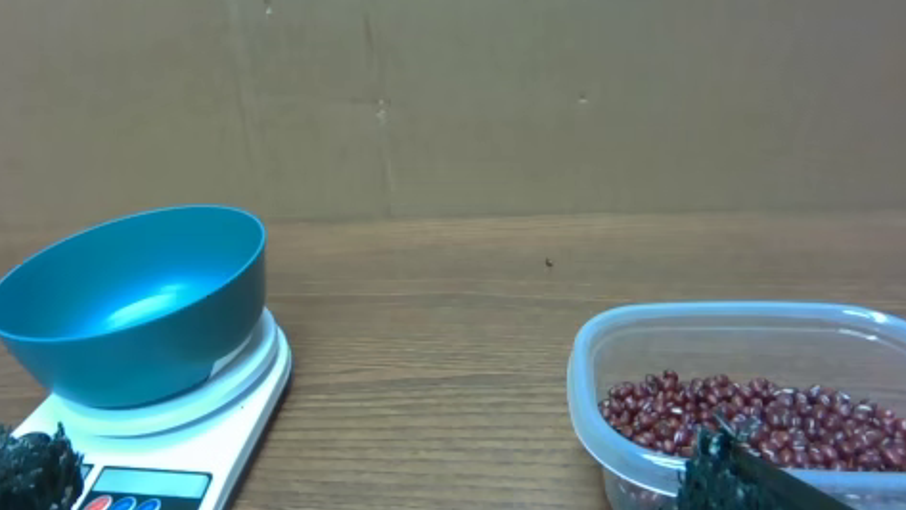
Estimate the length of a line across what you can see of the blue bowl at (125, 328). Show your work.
Actual size ≈ 13.7 cm
Edge pixels: (15, 355), (262, 263)
Size in pixels = sqrt((262 - 15)^2 + (355 - 263)^2) = 264 px
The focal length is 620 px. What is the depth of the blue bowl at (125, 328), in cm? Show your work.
Depth = focal length * actual size / size in pixels = 620 * 13.7 / 264 = 32.2 cm
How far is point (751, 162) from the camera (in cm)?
54.9
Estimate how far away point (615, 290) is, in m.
0.474
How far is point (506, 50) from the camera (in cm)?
55.9
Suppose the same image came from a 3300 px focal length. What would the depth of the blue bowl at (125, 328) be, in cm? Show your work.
Depth = focal length * actual size / size in pixels = 3300 * 13.7 / 264 = 171.2 cm
